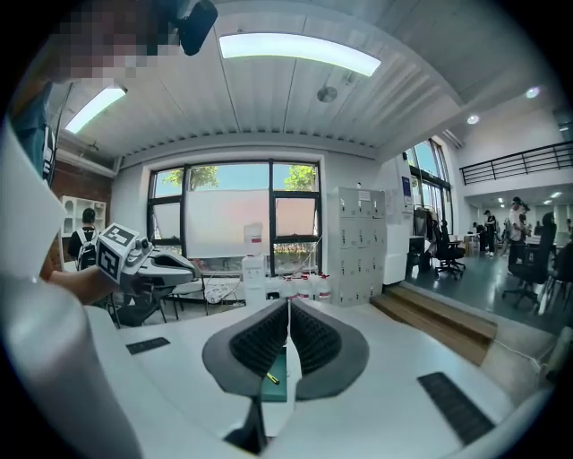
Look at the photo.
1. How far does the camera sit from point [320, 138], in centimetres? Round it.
237 centimetres
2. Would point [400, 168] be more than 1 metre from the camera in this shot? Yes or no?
Yes
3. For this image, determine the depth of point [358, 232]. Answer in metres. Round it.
2.01 metres
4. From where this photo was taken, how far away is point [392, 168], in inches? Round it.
109 inches
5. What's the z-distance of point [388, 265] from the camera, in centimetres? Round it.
206 centimetres
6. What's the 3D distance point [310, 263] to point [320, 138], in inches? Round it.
101 inches
